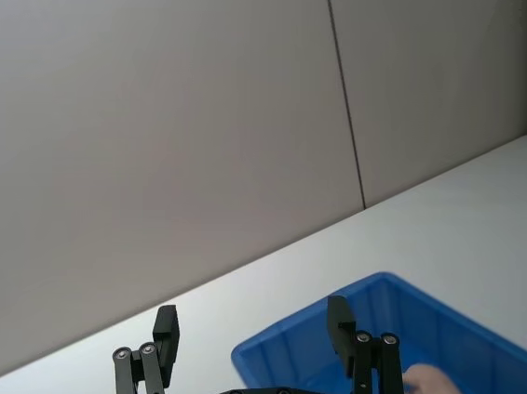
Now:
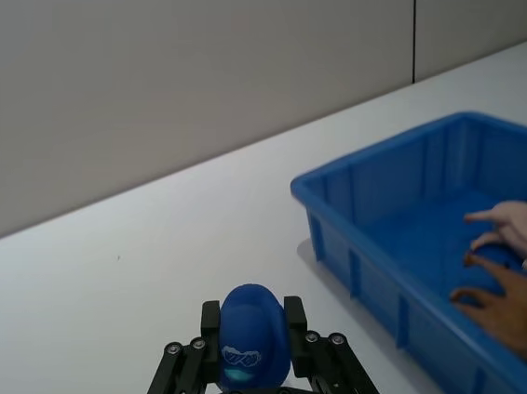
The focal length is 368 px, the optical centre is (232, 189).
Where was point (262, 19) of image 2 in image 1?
[221, 172]
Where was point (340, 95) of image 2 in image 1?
[298, 225]
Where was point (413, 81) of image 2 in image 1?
[364, 206]
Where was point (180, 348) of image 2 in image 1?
on the gripper
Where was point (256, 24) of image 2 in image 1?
[217, 177]
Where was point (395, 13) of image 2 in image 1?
[339, 154]
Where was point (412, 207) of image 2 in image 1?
hidden
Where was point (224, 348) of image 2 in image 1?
out of view
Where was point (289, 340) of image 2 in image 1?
out of view
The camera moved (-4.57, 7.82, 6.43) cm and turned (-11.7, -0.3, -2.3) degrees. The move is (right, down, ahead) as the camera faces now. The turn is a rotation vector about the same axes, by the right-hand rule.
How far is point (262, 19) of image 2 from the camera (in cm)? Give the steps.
Match in image 1: (221, 172)
Lens distortion: small
With the camera's turn undone = (221, 172) rotated by (11.7, 0.3, 2.3) degrees = (225, 95)
Parallax in y = 95 - 19 = 76 px
Pixels from centre = 95 - 189 = -94 px
Depth = (focal length * move down - pixels from centre * move ahead) / parallax = (368 * 7.82 - (-94) * 6.43) / 76 = (2877.76 - (-604.42)) / 76 = 3482.18 / 76 = 45.8 cm
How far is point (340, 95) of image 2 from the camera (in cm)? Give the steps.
Match in image 1: (298, 225)
Lens distortion: small
With the camera's turn undone = (298, 225) rotated by (11.7, 0.3, 2.3) degrees = (300, 152)
Parallax in y = 152 - 95 = 57 px
Pixels from centre = 152 - 189 = -37 px
Depth = (focal length * move down - pixels from centre * move ahead) / parallax = (368 * 7.82 - (-37) * 6.43) / 57 = (2877.76 - (-237.91)) / 57 = 3115.67 / 57 = 54.7 cm
